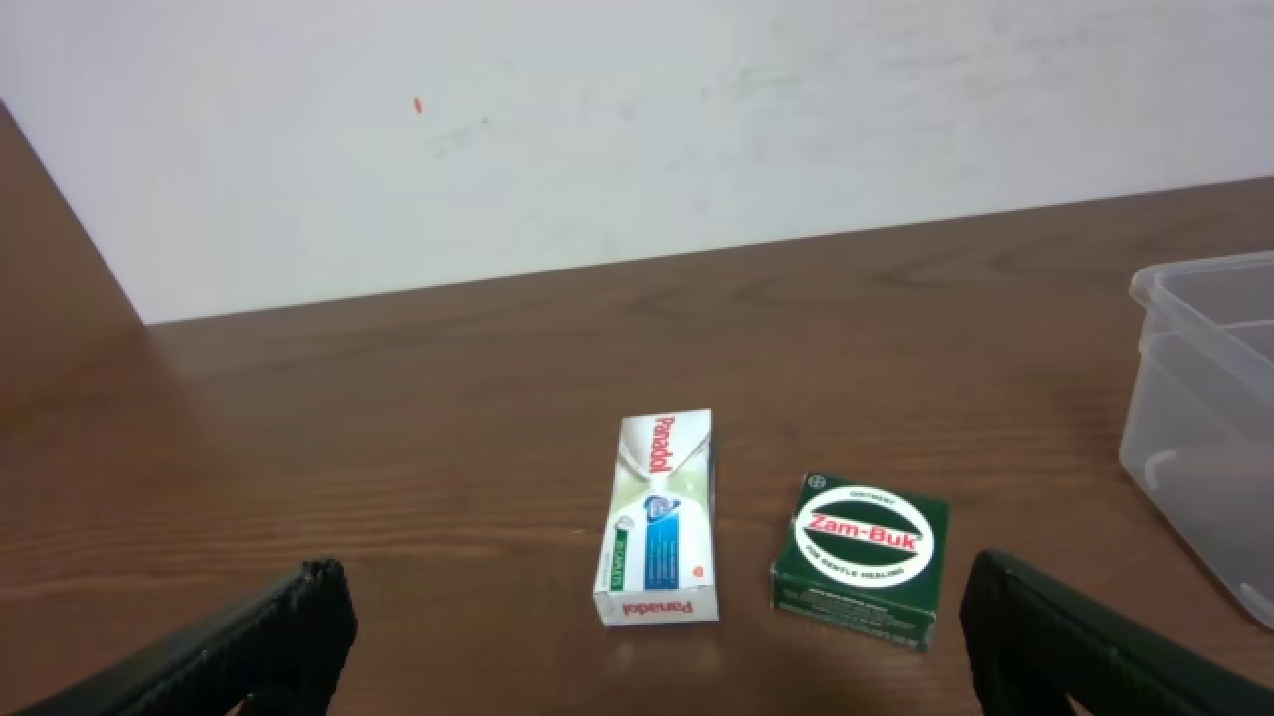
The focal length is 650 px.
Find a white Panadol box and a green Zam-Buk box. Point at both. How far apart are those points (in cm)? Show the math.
White Panadol box: pixel (657, 579), depth: about 26.7 cm
Green Zam-Buk box: pixel (860, 559), depth: about 26.1 cm
Offset across the image: about 8.3 cm
Depth offset = 26.7 - 26.1 = 0.6 cm
Straight-line distance = sqrt(offset across the image^2 + depth offset^2) = sqrt(8.3^2 + 0.6^2) = 8.3 cm
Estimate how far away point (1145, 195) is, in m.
0.57
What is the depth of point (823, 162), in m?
0.57
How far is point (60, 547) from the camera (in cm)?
37.7
